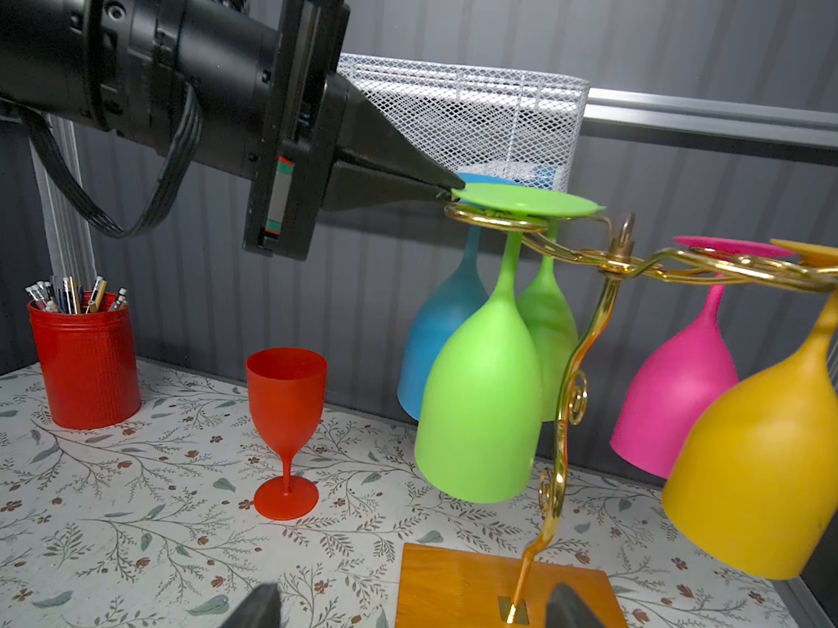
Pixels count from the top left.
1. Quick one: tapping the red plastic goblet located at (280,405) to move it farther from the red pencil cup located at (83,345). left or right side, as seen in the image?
left
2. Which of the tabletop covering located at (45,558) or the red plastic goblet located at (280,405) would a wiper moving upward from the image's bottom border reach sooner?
the tabletop covering
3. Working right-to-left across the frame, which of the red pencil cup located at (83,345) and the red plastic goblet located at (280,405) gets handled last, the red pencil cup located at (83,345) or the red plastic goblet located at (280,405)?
the red pencil cup
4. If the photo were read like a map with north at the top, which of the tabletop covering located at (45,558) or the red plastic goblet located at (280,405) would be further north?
the red plastic goblet
